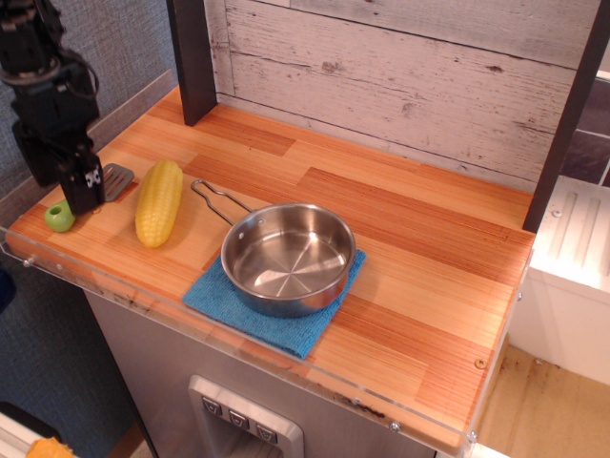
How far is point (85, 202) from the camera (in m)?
0.444
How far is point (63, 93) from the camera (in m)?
0.408
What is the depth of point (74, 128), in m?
0.420
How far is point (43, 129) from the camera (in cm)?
41.0
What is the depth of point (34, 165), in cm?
46.2
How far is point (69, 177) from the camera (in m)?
0.413
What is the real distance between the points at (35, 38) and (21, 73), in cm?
2.8
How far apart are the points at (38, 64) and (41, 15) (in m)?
0.033
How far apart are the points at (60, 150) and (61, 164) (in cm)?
2.5
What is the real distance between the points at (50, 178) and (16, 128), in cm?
4.9
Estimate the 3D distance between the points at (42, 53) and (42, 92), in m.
0.026
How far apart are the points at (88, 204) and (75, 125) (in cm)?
6.2
